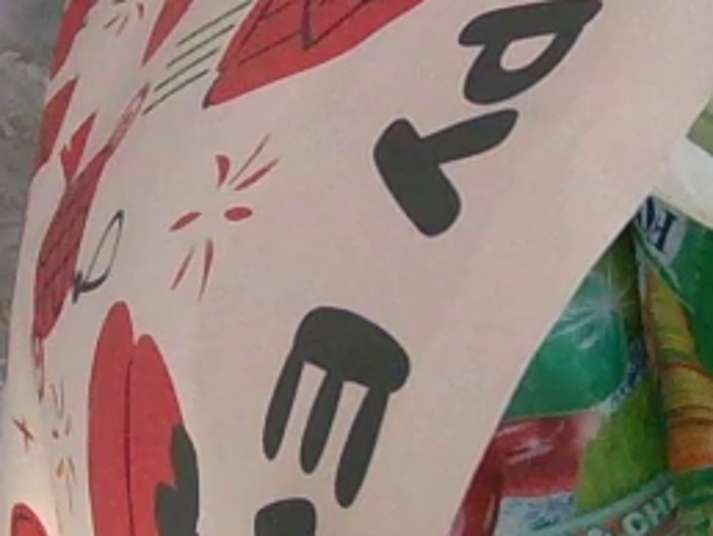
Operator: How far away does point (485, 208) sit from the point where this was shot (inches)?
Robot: Roughly 3.3in
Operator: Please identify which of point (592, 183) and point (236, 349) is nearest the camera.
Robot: Point (592, 183)
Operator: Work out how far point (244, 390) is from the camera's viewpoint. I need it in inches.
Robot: Roughly 4.1in
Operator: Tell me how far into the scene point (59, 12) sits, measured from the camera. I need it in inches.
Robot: Roughly 12.1in
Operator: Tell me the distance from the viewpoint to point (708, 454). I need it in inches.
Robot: Roughly 6.5in
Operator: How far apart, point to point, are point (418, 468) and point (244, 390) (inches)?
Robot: Roughly 1.2in
